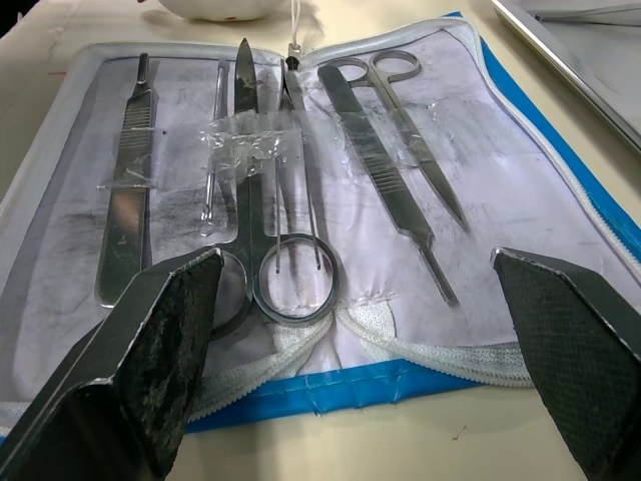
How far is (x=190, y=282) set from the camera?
0.257 feet

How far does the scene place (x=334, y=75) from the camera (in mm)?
176

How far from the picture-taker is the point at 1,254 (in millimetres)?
110

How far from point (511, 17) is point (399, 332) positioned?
198 millimetres

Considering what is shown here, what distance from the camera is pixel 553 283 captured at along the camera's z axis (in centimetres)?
7.5

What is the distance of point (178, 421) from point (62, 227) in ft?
0.26

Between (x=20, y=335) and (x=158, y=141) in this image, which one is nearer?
(x=20, y=335)

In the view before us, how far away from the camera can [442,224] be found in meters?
0.12

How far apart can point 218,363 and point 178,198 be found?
5.7cm

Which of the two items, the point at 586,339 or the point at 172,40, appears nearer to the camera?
the point at 586,339

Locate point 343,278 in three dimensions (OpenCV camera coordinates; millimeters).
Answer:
(6, 11, 105)

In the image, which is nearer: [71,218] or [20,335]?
[20,335]

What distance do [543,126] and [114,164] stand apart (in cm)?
16.3

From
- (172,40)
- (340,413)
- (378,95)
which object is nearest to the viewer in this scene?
(340,413)

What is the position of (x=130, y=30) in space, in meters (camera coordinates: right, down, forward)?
(-0.109, -0.119, 0.223)

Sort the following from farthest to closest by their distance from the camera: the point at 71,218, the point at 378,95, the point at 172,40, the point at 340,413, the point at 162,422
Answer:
the point at 172,40, the point at 378,95, the point at 71,218, the point at 340,413, the point at 162,422

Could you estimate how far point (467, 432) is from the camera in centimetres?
8.3

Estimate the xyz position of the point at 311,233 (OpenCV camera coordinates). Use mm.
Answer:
(-2, -1, 114)

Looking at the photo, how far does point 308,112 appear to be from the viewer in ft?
0.51

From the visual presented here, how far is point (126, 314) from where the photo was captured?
63 mm

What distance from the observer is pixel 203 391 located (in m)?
0.09

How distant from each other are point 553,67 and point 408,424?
7.45 inches

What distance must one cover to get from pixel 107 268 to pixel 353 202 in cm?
7.2
